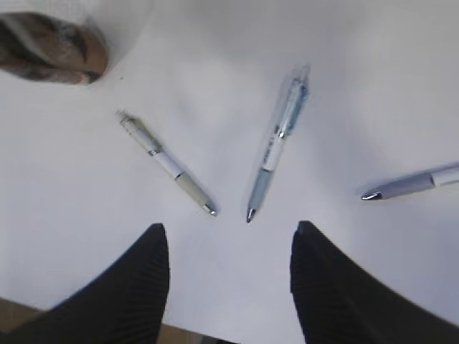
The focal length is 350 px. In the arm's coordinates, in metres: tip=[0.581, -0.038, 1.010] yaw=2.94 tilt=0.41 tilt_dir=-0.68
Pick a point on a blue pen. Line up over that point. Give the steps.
Blue pen: at (276, 143)
Going straight down, the gripper lands at: (308, 133)
Gap right in the picture ≈ -0.028 m
Gap up in the picture ≈ -0.010 m
Picture right, in the arm's axes = (cos(yaw), sin(yaw)) = (cos(2.94), sin(2.94)) = (-0.980, 0.200)
Picture up, in the arm's axes = (-sin(yaw), cos(yaw)) = (-0.200, -0.980)
Move = gap right * picture right + gap up * picture up = -0.028 * (-0.980, 0.200) + (-0.010) * (-0.200, -0.980) = (0.029, 0.004) m
Target = tip + move = (0.581, -0.038) + (0.029, 0.004) = (0.610, -0.034) m
Distance to move = sqrt(0.029^2 + 0.004^2) = 0.029 m
Already lined up (within 0.02 m)? 0.029 >= 0.02, so no
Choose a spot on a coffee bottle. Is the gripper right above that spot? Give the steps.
Coffee bottle: at (50, 49)
Going straight down, the gripper lands at: (308, 133)
Gap right in the picture ≈ -0.210 m
Gap up in the picture ≈ 0.069 m
Picture right, in the arm's axes = (cos(yaw), sin(yaw)) = (cos(2.94), sin(2.94)) = (-0.980, 0.200)
Picture up, in the arm's axes = (-sin(yaw), cos(yaw)) = (-0.200, -0.980)
Move = gap right * picture right + gap up * picture up = -0.210 * (-0.980, 0.200) + 0.069 * (-0.200, -0.980) = (0.192, -0.110) m
Target = tip + move = (0.581, -0.038) + (0.192, -0.110) = (0.773, -0.148) m
Distance to move = sqrt(0.192^2 + (-0.110)^2) = 0.221 m
Lined up (within 0.02 m)? 0.221 >= 0.02, so no
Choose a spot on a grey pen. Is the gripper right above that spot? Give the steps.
Grey pen: at (412, 183)
Going straight down, the gripper lands at: (308, 133)
Gap right in the picture ≈ 0.086 m
Gap up in the picture ≈ -0.035 m
Picture right, in the arm's axes = (cos(yaw), sin(yaw)) = (cos(2.94), sin(2.94)) = (-0.980, 0.200)
Picture up, in the arm's axes = (-sin(yaw), cos(yaw)) = (-0.200, -0.980)
Move = gap right * picture right + gap up * picture up = 0.086 * (-0.980, 0.200) + (-0.035) * (-0.200, -0.980) = (-0.077, 0.052) m
Target = tip + move = (0.581, -0.038) + (-0.077, 0.052) = (0.504, 0.014) m
Distance to move = sqrt((-0.077)^2 + 0.052^2) = 0.093 m
Lined up (within 0.02 m)? 0.093 >= 0.02, so no
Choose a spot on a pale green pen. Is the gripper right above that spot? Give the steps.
Pale green pen: at (166, 163)
Going straight down, the gripper lands at: (308, 133)
Gap right in the picture ≈ -0.139 m
Gap up in the picture ≈ -0.036 m
Picture right, in the arm's axes = (cos(yaw), sin(yaw)) = (cos(2.94), sin(2.94)) = (-0.980, 0.200)
Picture up, in the arm's axes = (-sin(yaw), cos(yaw)) = (-0.200, -0.980)
Move = gap right * picture right + gap up * picture up = -0.139 * (-0.980, 0.200) + (-0.036) * (-0.200, -0.980) = (0.143, 0.007) m
Target = tip + move = (0.581, -0.038) + (0.143, 0.007) = (0.724, -0.031) m
Distance to move = sqrt(0.143^2 + 0.007^2) = 0.143 m
Lined up (within 0.02 m)? 0.143 >= 0.02, so no
